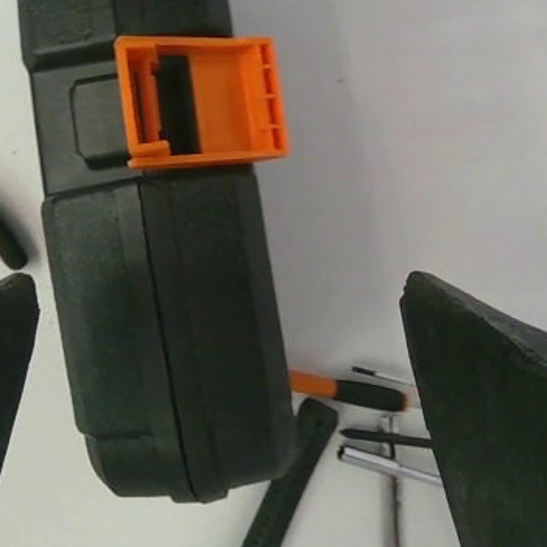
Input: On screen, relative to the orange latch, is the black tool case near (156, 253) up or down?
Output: down
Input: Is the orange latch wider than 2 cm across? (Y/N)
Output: Y.
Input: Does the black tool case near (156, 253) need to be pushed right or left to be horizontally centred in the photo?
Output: right
